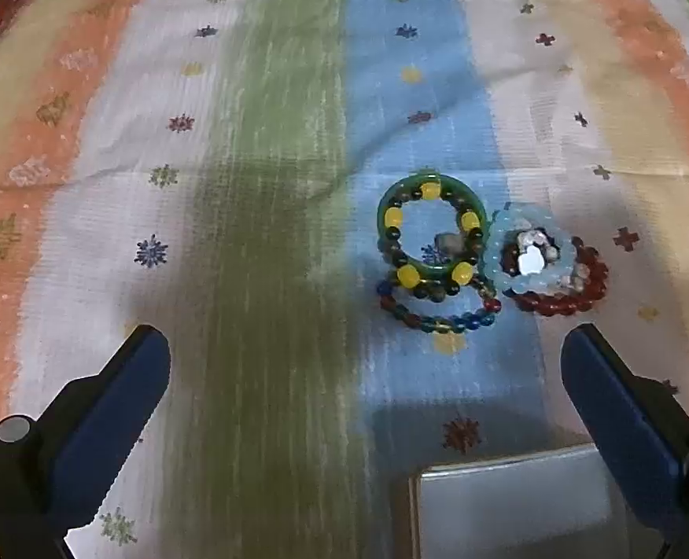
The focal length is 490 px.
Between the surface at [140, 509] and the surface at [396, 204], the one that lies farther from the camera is the surface at [396, 204].
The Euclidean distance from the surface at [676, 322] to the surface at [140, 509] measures 0.355 m.
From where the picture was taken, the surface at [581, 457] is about 0.246 m away.
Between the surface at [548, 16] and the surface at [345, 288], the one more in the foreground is the surface at [345, 288].
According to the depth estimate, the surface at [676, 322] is 0.282 m from the camera.
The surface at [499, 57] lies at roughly 0.391 m from the camera.
